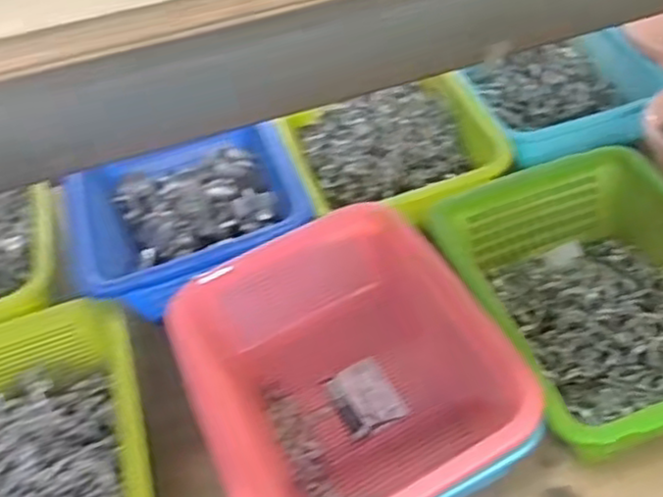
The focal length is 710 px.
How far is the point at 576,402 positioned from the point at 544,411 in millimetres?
87

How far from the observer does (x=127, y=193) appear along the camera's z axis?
75.5cm

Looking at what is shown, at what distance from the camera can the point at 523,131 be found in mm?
713

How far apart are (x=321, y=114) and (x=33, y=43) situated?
0.61 m

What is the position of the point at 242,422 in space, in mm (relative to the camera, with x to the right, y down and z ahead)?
(-59, 121, 499)

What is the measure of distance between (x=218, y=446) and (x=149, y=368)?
13.9 centimetres

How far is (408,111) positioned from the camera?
2.346 feet

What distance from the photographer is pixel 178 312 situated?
0.55 metres

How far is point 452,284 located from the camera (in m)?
0.50

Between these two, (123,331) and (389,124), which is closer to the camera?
(123,331)

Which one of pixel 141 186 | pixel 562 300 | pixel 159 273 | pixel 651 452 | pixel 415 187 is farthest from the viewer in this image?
pixel 141 186

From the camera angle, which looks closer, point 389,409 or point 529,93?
point 389,409

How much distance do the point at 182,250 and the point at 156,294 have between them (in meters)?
0.10

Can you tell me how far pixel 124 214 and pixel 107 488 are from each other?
32.1 cm

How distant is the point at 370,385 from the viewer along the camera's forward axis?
1.759 ft

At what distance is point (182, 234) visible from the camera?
2.281 feet

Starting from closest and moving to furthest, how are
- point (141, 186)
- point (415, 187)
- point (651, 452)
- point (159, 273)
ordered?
point (651, 452)
point (159, 273)
point (415, 187)
point (141, 186)

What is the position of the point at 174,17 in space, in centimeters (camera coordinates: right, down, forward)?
(-3.6, -5.6, 18.8)

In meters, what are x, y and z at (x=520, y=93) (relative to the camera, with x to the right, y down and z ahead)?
(0.197, -0.161, 0.728)

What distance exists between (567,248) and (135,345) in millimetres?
368

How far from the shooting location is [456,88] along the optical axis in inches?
26.76

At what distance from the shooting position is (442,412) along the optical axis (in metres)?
0.50

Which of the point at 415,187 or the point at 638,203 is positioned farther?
the point at 415,187
